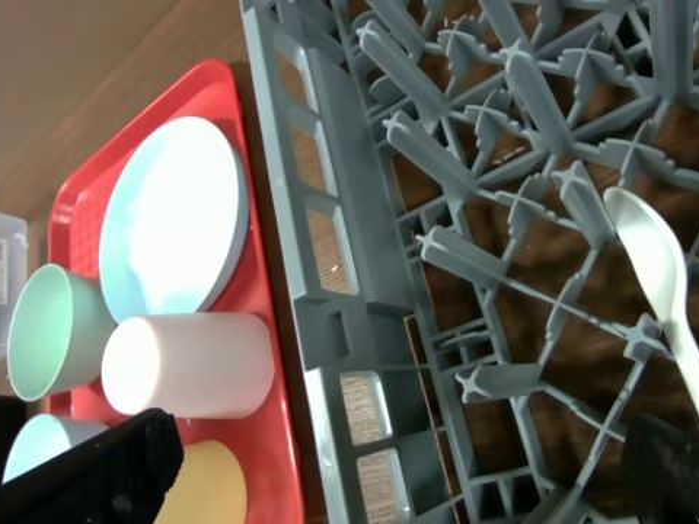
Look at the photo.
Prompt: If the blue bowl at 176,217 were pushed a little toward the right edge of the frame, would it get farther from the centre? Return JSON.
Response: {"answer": "no"}

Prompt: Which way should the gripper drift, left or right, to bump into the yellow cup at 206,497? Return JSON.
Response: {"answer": "left"}

